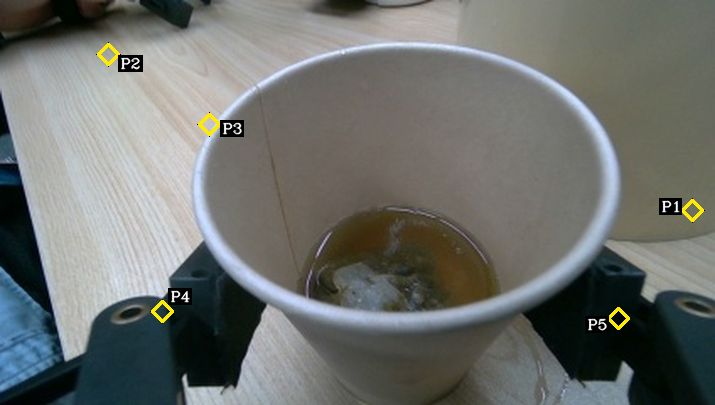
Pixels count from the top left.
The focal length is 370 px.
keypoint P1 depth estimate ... 0.124 metres
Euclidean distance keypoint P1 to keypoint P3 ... 0.232 metres
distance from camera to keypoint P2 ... 0.308 metres
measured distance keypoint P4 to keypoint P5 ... 0.083 metres
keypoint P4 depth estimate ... 0.064 metres
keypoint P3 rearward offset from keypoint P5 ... 0.156 metres
